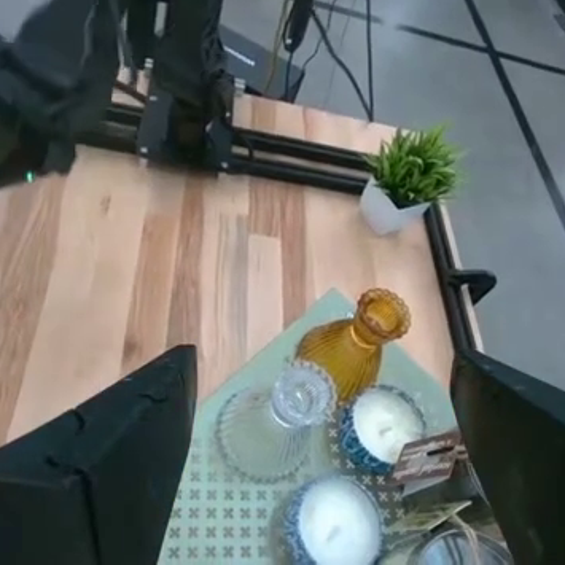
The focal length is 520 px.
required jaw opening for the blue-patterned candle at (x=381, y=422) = 4 centimetres
